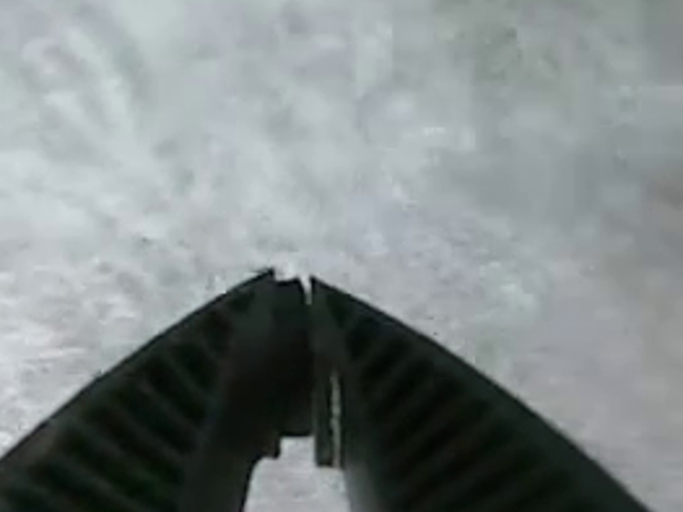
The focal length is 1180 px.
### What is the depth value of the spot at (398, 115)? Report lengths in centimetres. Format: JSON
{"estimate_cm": 12.4}

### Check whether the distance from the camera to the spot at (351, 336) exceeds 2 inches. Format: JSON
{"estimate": true}

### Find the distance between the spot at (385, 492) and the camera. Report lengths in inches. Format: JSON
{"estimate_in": 4.1}

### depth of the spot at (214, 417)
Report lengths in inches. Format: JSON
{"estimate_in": 4.4}

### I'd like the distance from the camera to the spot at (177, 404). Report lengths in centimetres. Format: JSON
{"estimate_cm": 11.4}

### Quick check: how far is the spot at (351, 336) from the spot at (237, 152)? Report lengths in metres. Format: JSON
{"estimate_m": 0.025}

